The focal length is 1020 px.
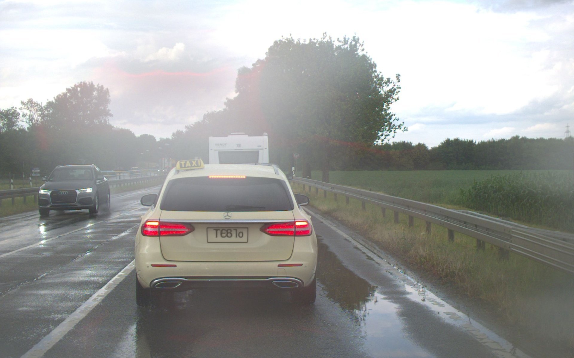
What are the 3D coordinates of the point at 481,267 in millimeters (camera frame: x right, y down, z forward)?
(2438, 1142, 12713)

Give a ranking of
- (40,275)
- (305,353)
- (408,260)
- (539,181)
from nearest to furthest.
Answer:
(305,353)
(40,275)
(408,260)
(539,181)

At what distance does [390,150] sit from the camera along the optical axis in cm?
7141

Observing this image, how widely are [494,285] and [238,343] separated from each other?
3549 mm

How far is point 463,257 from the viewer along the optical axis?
565 inches

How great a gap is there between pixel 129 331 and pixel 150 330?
20 cm

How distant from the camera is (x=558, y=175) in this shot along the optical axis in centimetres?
4121

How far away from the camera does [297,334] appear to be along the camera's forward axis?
9.21 metres

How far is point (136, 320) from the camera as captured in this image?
959 centimetres

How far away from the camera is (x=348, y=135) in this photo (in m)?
76.0

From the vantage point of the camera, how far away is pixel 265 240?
9.56m

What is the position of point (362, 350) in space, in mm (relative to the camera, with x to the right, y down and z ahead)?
(623, 1416, 8298)

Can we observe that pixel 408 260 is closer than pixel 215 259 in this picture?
No

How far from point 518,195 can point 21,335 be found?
34341 millimetres

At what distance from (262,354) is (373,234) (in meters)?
12.9

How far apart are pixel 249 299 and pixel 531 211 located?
32190 millimetres

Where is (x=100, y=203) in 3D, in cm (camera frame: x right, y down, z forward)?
(-588, 91, 3259)

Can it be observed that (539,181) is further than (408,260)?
Yes

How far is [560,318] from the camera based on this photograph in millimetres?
9090

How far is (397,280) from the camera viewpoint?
13.1m

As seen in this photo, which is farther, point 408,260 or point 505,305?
point 408,260

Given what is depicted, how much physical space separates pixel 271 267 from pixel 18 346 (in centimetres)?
244

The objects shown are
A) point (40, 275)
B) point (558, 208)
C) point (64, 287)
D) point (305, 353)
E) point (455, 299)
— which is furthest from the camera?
point (558, 208)
